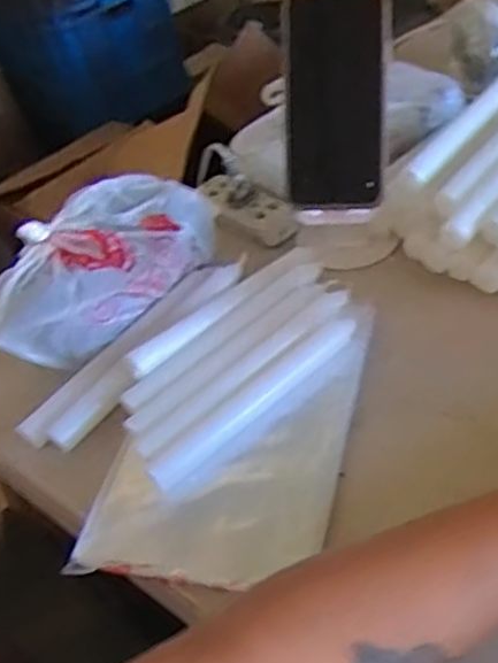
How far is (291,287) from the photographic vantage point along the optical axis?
0.580m

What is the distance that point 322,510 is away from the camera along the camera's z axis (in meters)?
0.442

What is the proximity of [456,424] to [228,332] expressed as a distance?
18.4 centimetres

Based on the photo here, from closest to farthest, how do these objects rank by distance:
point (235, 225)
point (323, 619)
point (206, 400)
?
point (323, 619), point (206, 400), point (235, 225)

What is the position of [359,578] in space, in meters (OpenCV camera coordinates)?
(0.050, 0.112, 0.302)

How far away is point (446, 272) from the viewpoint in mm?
568

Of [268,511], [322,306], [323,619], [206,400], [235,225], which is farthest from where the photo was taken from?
[235,225]

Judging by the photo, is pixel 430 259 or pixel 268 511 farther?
pixel 430 259

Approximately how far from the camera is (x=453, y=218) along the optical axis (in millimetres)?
530

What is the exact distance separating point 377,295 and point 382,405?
115mm

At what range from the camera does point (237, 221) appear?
0.674m

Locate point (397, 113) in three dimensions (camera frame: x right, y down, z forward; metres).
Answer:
(0.148, -0.209, 0.713)

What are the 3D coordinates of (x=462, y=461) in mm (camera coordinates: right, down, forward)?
(145, 88, 458)

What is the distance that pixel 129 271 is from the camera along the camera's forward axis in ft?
1.921

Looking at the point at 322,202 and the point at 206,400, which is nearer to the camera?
the point at 206,400

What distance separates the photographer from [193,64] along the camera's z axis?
2.307 metres

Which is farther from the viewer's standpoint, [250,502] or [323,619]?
[250,502]

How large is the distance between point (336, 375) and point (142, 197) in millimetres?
227

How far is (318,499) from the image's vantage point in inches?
17.60

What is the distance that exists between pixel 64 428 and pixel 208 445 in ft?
0.376

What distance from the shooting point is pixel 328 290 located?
0.579 metres

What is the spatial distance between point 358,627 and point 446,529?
6.8 centimetres

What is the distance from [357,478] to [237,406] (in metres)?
0.101
